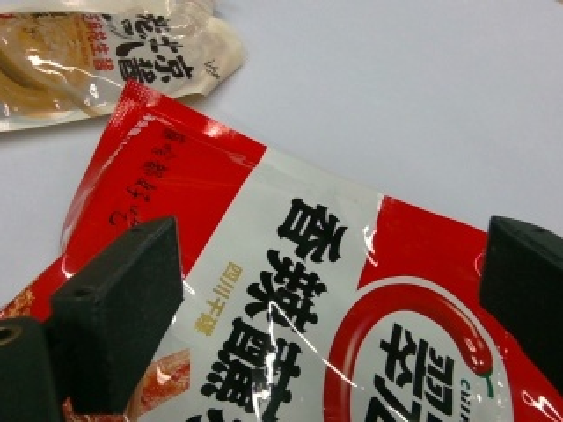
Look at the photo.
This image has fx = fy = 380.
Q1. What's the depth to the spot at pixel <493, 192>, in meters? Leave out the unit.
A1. 0.186

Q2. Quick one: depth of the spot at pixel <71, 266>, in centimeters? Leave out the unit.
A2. 11.2

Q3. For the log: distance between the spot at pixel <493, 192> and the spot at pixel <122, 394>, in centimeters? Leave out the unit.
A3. 18.3

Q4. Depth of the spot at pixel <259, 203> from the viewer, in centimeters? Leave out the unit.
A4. 15.1

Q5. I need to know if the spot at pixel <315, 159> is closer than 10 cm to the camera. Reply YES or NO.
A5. NO

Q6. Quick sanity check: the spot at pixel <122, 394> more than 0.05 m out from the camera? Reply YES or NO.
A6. YES

